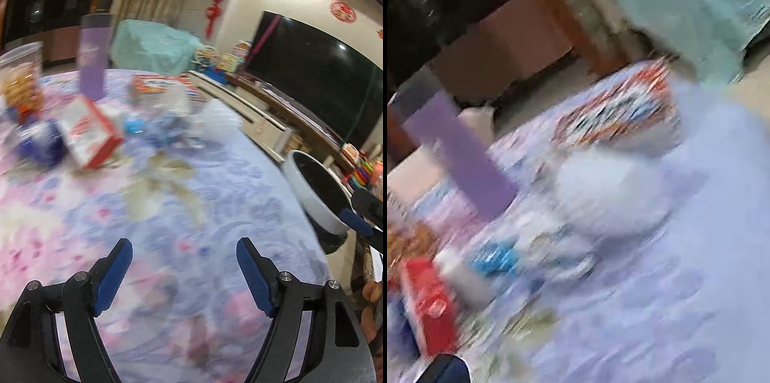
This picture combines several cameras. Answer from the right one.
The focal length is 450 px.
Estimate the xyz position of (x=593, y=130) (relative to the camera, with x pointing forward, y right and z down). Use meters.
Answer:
(0.495, 0.016, -0.067)

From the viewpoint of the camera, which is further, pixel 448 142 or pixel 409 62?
pixel 409 62

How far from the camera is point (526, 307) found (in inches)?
13.66

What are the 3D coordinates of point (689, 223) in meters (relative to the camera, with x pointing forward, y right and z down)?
(0.299, 0.075, 0.021)

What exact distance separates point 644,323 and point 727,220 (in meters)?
0.09

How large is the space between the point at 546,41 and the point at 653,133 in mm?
3575

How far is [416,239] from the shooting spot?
58.9cm

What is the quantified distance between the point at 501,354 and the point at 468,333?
0.212 ft

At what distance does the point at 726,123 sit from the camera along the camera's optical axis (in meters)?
0.40

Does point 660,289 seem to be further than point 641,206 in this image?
No

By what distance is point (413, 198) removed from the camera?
1691mm

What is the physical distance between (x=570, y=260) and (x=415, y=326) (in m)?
0.15

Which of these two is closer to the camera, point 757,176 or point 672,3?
point 757,176

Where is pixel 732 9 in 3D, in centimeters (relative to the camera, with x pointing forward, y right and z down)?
(163.0, 59.2, -74.5)

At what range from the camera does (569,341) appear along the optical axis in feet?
0.92

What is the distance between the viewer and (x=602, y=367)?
245 mm

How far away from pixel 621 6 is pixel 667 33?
0.52 meters

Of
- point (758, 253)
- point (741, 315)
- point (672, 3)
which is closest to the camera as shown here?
point (741, 315)

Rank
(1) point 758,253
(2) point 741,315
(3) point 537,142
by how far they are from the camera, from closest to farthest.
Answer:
(2) point 741,315, (1) point 758,253, (3) point 537,142

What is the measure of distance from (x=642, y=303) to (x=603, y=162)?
10.1 centimetres

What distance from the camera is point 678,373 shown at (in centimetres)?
20.7

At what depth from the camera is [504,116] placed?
11.750 feet

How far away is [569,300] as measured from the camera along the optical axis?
12.43 inches
